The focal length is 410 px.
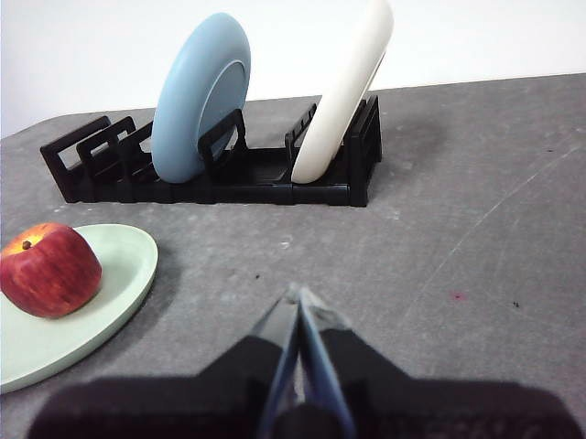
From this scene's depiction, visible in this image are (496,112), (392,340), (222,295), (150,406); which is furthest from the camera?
(496,112)

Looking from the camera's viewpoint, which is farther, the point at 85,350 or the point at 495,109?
the point at 495,109

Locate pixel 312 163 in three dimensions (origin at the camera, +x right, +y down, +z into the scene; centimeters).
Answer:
(1.2, -5.2, 38.6)

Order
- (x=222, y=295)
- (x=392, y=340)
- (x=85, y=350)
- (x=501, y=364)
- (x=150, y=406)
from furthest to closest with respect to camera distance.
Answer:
(x=222, y=295), (x=85, y=350), (x=392, y=340), (x=501, y=364), (x=150, y=406)

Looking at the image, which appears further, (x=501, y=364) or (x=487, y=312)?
(x=487, y=312)

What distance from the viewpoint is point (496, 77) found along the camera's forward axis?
0.69m

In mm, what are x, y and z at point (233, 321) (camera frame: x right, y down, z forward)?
(-50, 78, 311)

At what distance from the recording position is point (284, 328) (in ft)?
0.33

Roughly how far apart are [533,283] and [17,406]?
363 millimetres

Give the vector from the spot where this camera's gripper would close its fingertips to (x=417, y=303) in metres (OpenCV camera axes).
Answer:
(0.083, 0.035, 0.161)

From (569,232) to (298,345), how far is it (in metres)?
0.30

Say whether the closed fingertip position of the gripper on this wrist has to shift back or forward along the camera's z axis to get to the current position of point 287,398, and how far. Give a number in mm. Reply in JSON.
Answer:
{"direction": "back", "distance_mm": 24}

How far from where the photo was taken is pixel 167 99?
1.245 feet

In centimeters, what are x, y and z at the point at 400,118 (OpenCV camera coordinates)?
(14.7, -14.7, 60.7)

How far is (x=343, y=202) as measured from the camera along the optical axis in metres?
0.42

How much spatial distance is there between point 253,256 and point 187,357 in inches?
4.46

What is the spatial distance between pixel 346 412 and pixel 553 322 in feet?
0.81

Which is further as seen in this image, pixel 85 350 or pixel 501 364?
pixel 85 350

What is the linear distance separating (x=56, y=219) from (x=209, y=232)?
225 millimetres

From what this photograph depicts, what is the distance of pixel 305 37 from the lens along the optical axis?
73.7cm

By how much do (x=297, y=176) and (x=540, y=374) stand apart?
25.7 centimetres

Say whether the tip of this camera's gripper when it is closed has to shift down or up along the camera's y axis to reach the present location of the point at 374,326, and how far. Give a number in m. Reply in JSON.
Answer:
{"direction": "down", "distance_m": 0.048}

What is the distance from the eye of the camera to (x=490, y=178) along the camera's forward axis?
0.42m

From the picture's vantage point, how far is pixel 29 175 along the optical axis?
67.2 cm

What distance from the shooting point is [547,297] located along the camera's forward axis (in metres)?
0.28

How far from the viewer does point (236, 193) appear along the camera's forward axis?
18.31 inches

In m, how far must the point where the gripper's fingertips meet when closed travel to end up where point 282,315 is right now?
0.03
